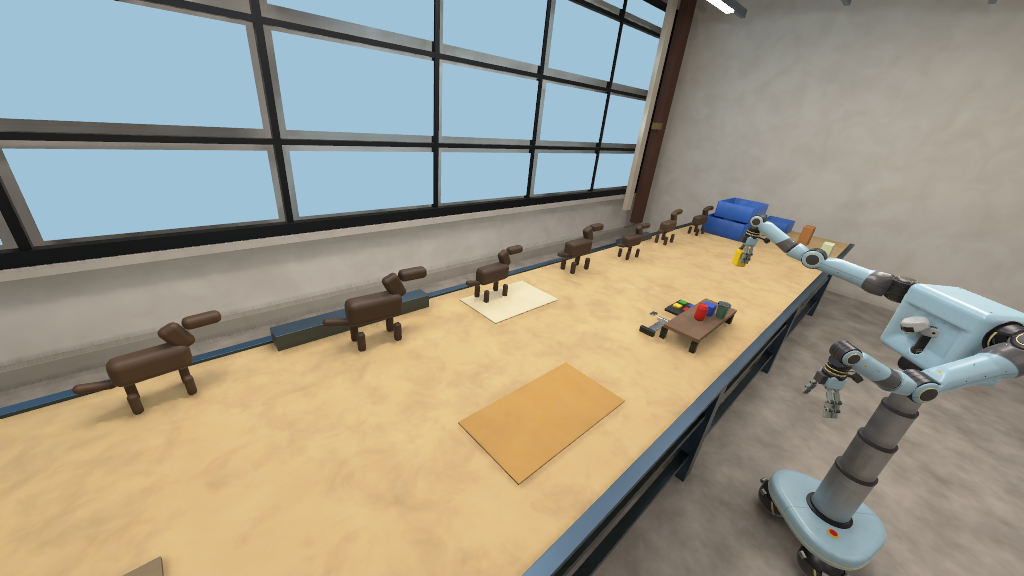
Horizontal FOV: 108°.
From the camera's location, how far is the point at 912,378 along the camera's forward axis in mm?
1304

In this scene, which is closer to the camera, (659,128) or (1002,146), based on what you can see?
(1002,146)

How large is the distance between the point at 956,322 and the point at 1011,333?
0.432 feet

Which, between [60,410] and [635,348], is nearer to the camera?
[60,410]

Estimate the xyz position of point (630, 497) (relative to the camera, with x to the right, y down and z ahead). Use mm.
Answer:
(508, 898, 1604)

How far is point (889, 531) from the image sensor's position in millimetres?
2163

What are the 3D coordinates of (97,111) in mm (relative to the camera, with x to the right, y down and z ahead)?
(-2522, -1074, 2276)

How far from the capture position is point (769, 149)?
5.775m

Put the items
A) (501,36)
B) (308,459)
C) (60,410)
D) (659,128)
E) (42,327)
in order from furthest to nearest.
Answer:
(659,128)
(501,36)
(42,327)
(60,410)
(308,459)

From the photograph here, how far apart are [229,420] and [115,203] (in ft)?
7.244

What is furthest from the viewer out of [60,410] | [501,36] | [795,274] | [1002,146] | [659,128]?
[659,128]

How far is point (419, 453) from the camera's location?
1303mm

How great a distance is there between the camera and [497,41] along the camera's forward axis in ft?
12.854

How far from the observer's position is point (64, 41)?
82.78 inches

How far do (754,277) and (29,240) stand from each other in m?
5.164

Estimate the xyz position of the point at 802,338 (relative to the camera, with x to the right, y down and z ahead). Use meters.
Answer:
(3.257, 0.566, 4.194)

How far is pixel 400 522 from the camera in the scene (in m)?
1.083

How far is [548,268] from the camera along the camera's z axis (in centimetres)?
299.9

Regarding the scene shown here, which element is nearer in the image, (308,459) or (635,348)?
(308,459)

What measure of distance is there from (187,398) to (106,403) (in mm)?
254

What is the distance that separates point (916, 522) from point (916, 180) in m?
4.613

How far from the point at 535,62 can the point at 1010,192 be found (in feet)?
18.361

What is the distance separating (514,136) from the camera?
4541 mm
